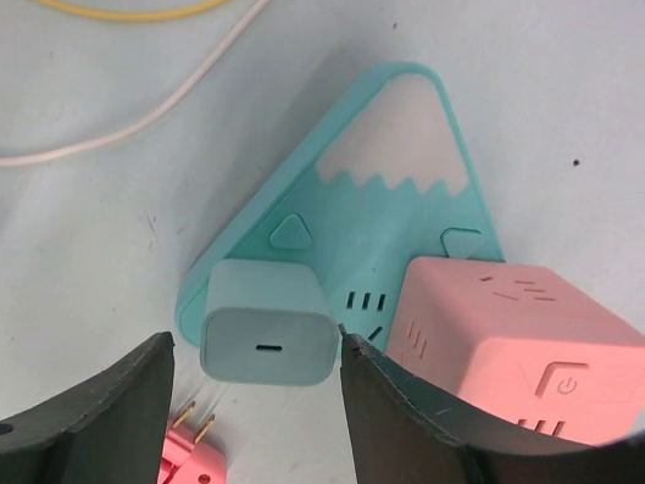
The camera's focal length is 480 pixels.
Trimming a strip off just one side edge, which side, left or right, would you crop to cut out the pink cube socket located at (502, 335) but keep the pale teal charger plug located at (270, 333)?

Right

Of the pale teal charger plug or the pink cube socket, which would a left-moving sweep hit last?

The pale teal charger plug

